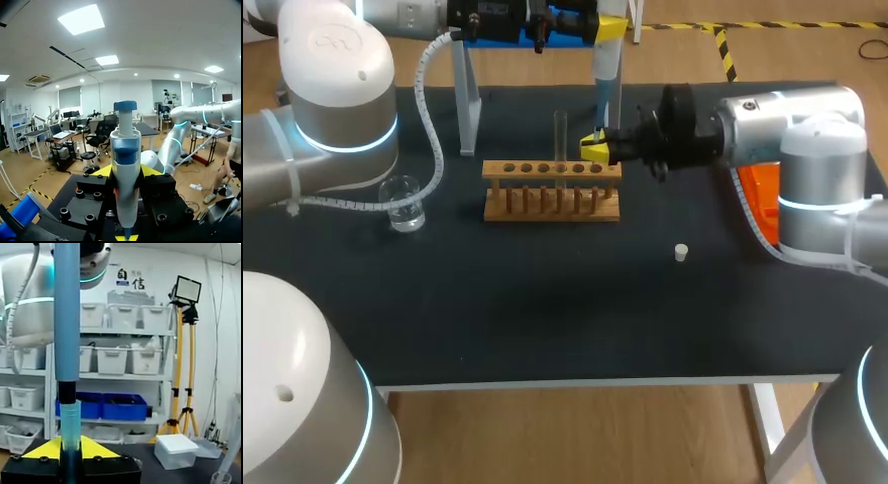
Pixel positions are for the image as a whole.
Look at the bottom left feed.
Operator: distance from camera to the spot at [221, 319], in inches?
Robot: 100.2 inches
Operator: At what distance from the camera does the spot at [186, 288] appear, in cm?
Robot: 165.7 centimetres
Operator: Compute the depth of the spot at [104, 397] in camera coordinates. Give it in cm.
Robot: 227.4 centimetres
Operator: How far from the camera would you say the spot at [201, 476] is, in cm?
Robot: 46.8 centimetres
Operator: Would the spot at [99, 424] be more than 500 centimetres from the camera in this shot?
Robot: no
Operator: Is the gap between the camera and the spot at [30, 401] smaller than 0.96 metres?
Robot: no
